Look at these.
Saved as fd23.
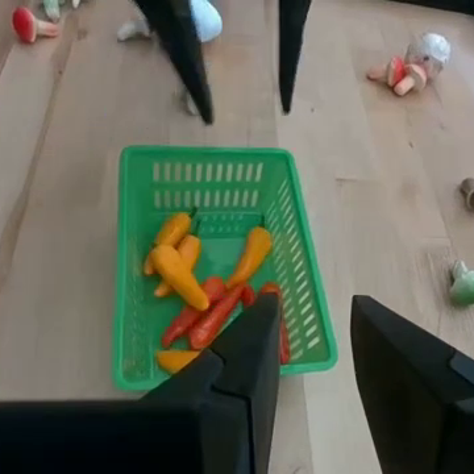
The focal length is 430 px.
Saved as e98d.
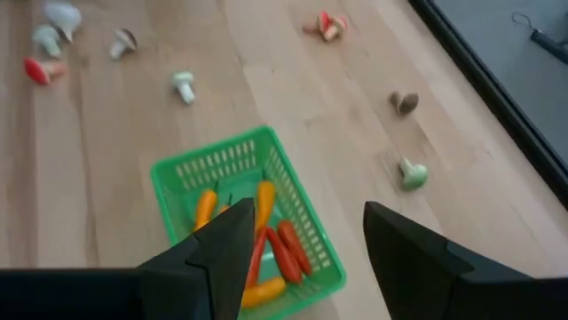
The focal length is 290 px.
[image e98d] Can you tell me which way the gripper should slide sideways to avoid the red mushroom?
right
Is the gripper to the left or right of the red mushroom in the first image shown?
right
